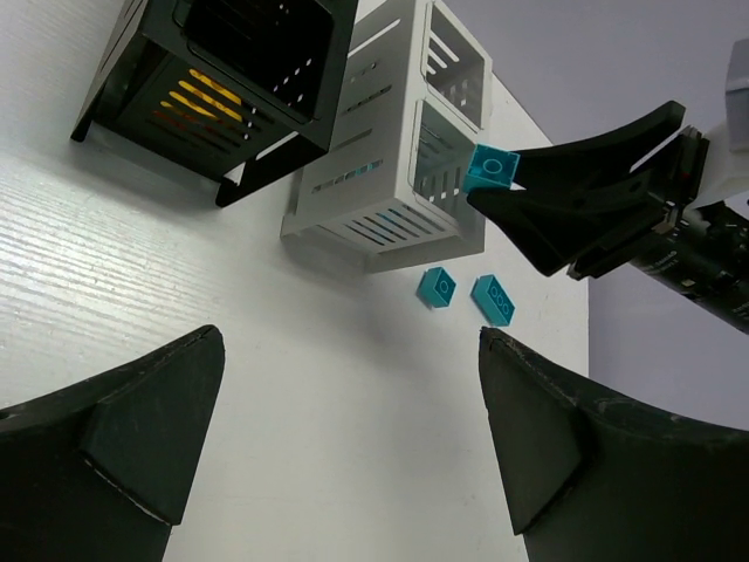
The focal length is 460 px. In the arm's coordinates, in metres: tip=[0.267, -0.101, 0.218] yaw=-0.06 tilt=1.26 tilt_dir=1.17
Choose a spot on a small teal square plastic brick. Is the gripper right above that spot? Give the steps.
Small teal square plastic brick: at (489, 297)
Going straight down, the gripper lands at: (123, 363)
Offset right in the image ≈ 0.401 m
Offset up in the image ≈ 0.096 m
Image right, in the arm's axes = (cos(yaw), sin(yaw)) = (cos(-0.06), sin(-0.06)) = (0.998, -0.060)
Image up, in the arm's axes = (-sin(yaw), cos(yaw)) = (0.060, 0.998)
Move = offset right × image right + offset up × image up = 0.401 × (0.998, -0.060) + 0.096 × (0.060, 0.998) = (0.406, 0.072) m
New position = tip + move = (0.267, -0.101) + (0.406, 0.072) = (0.673, -0.029) m
Distance to move = √(0.406² + 0.072²) = 0.412 m
Lined up (within 0.02 m)? 0.412 ≥ 0.02, so no
